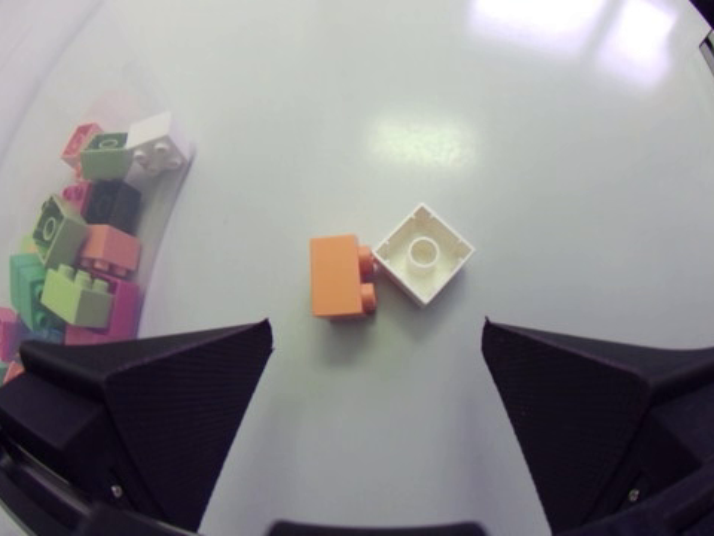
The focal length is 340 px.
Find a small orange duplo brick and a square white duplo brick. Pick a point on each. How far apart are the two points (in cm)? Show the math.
Small orange duplo brick: at (338, 279), depth ≈ 12.9 cm
Square white duplo brick: at (423, 253), depth ≈ 14.5 cm
Difference in the image plane ≈ 3.6 cm
Depth difference = 14.5 - 12.9 = 1.6 cm
Total distance = √(difference in the image plane² + depth difference²) = √(3.6² + 1.6²) = 3.9 cm
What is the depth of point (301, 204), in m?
0.173
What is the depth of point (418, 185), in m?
0.172
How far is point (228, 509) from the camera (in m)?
0.127
